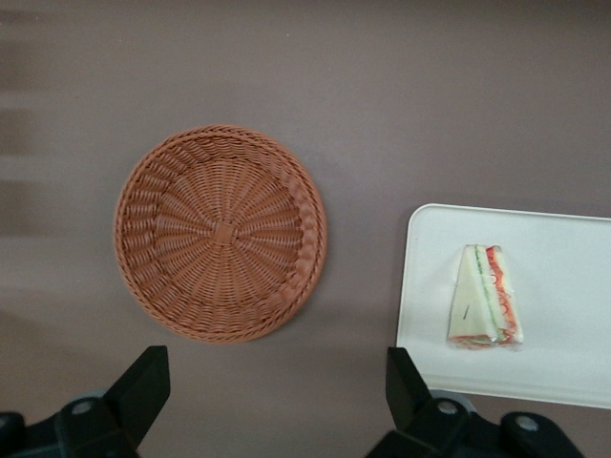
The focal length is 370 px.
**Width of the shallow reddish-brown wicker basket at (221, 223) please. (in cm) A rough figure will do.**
29 centimeters.

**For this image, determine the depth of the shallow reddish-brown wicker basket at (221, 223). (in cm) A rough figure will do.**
53 centimeters.

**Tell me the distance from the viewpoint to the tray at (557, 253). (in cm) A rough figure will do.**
52 centimeters.

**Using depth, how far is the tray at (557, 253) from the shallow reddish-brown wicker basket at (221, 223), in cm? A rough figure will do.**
48 centimeters.

